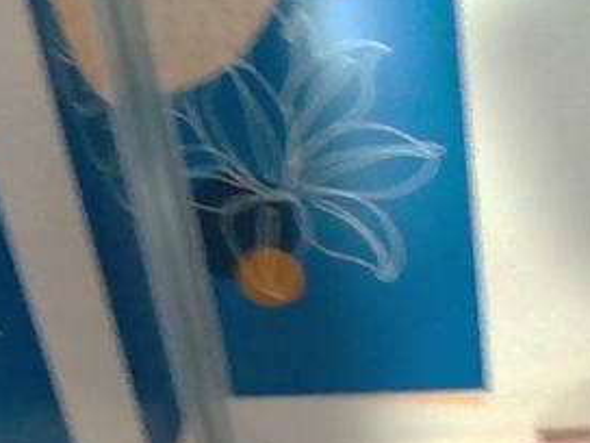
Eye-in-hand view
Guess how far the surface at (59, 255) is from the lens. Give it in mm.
594 millimetres.
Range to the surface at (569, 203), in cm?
73.2 centimetres.
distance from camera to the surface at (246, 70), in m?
0.723 metres.
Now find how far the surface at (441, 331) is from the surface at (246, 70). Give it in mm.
296 millimetres.
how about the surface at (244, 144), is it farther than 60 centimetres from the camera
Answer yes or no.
Yes.
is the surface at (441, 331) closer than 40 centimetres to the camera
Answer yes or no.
No.
